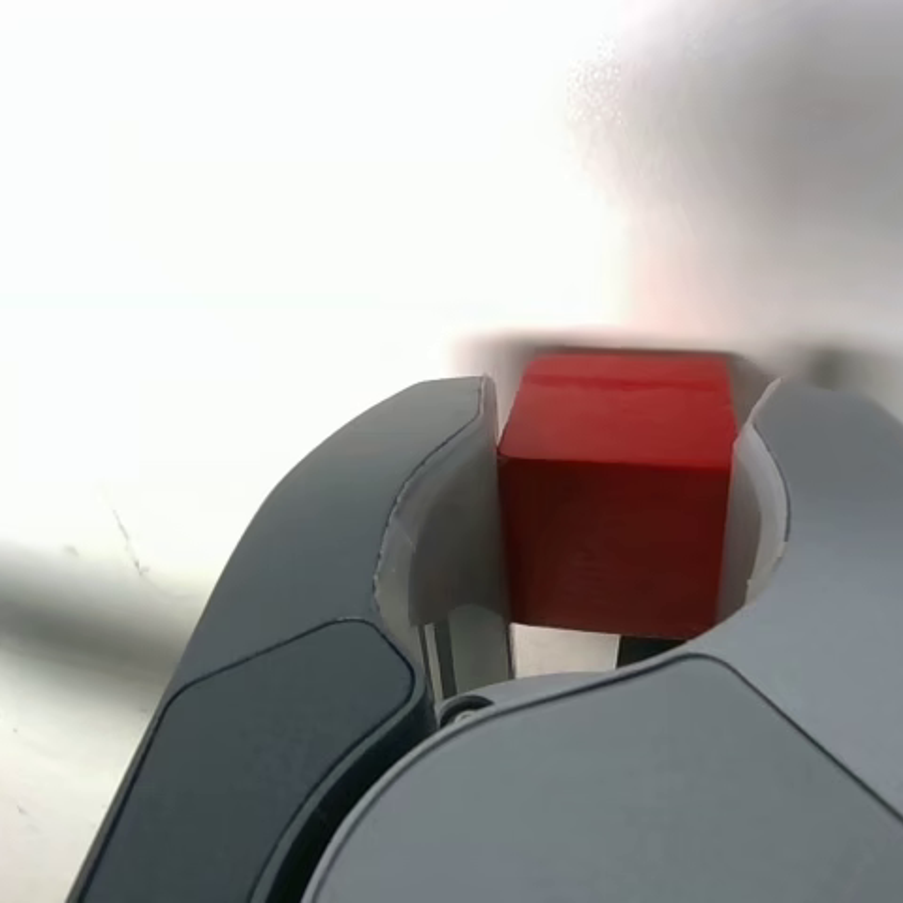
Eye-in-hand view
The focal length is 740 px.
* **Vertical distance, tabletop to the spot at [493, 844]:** 5 inches
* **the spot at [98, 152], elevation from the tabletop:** 0 inches
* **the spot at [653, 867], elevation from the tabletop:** 5 inches
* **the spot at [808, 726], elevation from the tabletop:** 4 inches
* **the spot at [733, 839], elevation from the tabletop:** 5 inches
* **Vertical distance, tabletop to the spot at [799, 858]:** 5 inches
